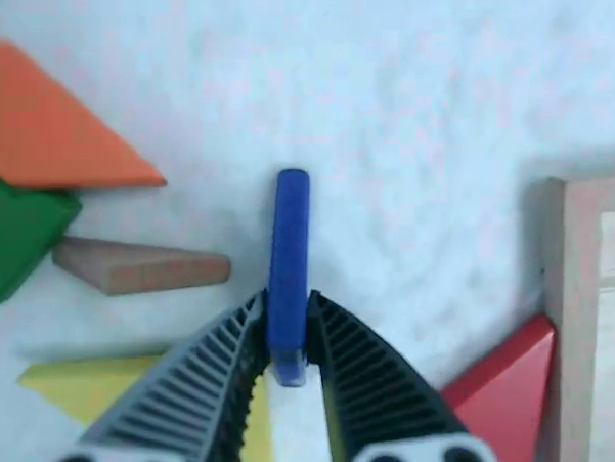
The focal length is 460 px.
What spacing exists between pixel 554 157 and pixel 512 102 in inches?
0.74

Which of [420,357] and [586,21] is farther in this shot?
[420,357]

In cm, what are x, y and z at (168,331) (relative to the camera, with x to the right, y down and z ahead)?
(-4.0, 2.9, 13.2)

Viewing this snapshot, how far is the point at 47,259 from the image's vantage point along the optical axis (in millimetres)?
125

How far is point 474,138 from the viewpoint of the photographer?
4.74 inches

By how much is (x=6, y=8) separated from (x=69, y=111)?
0.098 ft

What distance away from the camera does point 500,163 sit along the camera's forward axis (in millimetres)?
122

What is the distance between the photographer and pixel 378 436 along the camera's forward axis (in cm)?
8.2

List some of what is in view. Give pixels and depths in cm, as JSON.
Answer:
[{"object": "plain wooden triangle", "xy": [138, 268], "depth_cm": 10.7}, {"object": "red triangle", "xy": [500, 385], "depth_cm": 13.2}]

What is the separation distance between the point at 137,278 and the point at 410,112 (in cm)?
7.8

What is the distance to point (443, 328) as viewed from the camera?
135 mm

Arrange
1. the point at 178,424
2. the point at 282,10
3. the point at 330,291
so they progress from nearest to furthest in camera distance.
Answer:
the point at 178,424, the point at 282,10, the point at 330,291

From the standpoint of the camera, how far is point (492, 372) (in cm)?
13.2

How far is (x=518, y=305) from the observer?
134 millimetres

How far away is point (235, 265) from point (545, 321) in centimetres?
8.7

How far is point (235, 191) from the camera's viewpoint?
0.12 meters

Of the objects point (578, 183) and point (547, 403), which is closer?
point (578, 183)

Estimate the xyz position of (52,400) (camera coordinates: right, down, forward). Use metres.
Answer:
(-0.072, 0.048, 0.131)
